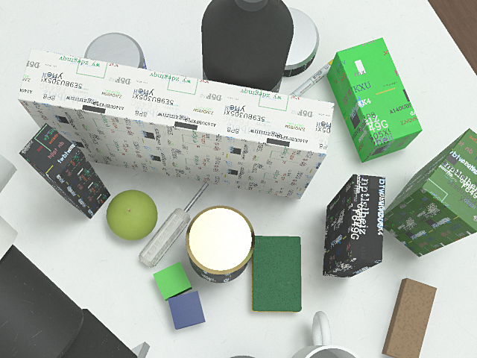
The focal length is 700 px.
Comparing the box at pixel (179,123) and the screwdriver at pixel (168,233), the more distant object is the screwdriver.
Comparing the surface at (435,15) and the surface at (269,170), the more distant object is the surface at (435,15).
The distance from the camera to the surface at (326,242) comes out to 83.9 cm.
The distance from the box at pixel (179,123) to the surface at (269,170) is 13.5 cm.
